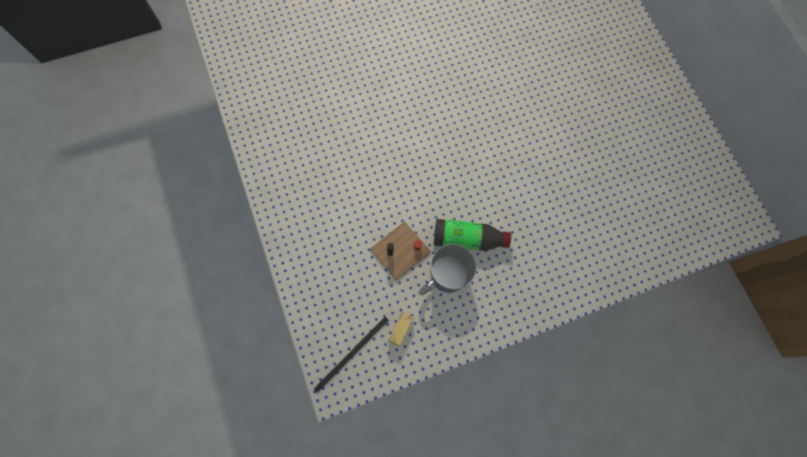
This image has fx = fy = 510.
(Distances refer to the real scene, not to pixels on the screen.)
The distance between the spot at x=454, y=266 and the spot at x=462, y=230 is 3 in.
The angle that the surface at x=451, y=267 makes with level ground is 0 degrees.
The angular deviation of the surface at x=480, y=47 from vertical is 90 degrees.
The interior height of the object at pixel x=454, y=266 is 3 in.
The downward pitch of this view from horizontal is 74 degrees.
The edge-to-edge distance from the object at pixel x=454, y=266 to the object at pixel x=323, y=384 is 3 in.
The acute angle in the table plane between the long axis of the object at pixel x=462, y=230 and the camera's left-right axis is 6 degrees.
